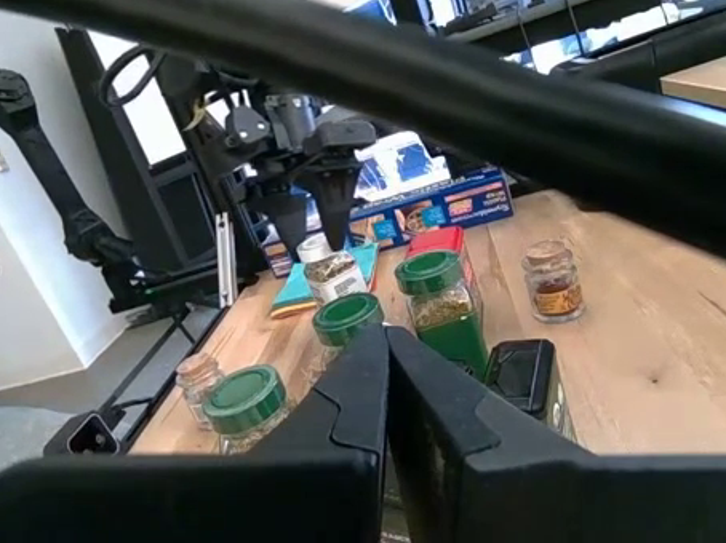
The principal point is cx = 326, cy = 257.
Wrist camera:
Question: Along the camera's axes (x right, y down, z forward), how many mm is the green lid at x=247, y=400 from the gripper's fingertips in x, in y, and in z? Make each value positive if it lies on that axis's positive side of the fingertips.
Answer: (-58, 57, 167)

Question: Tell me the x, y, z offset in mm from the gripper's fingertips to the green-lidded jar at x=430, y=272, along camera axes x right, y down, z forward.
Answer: (50, -10, 226)

